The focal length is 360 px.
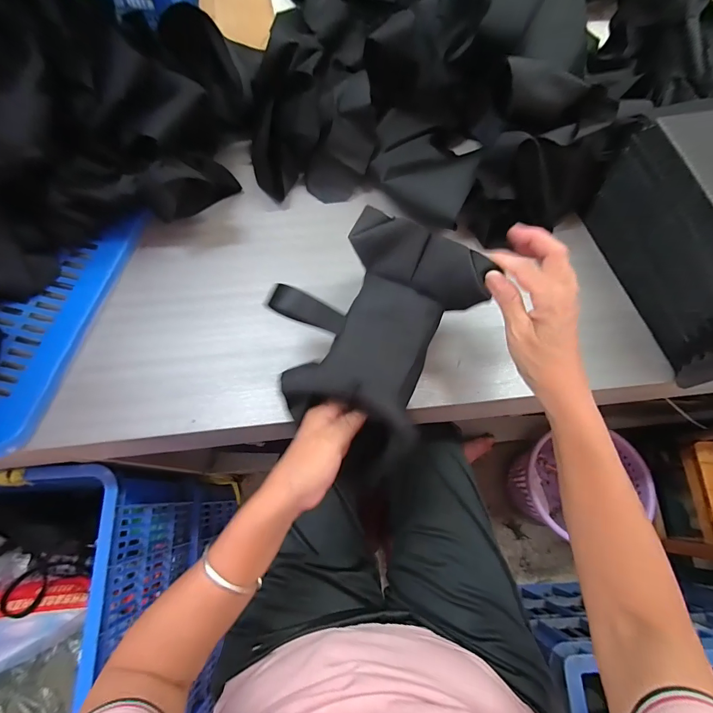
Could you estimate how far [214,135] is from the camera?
0.533 m

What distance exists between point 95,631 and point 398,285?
578 mm

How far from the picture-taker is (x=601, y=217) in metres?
0.485

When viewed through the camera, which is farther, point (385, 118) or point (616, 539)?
point (385, 118)

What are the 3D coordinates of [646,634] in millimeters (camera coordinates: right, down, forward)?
(231, 222, 284)

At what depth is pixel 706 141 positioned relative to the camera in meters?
0.412

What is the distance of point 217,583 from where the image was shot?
325 mm

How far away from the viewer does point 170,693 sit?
0.316m

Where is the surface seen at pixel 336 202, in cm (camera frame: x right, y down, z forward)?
(-2.9, -22.7, 53.9)

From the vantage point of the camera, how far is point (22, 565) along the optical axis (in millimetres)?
669

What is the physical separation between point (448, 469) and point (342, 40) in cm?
65.4

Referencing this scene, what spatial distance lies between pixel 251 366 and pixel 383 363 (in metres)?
0.189

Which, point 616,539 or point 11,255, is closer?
point 616,539

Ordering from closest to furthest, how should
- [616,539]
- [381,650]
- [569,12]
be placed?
[616,539] → [381,650] → [569,12]

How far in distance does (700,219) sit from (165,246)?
2.051ft

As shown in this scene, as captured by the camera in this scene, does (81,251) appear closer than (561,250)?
No

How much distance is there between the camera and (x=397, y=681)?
1.058 feet

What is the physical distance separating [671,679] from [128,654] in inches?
17.17

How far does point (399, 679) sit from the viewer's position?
32.4cm

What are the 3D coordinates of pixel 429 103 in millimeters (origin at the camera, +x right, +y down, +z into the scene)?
(109, -377, 546)

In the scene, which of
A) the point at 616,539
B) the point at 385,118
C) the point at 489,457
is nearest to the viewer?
the point at 616,539

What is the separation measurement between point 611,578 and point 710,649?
501 mm

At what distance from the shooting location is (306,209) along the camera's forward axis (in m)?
0.540
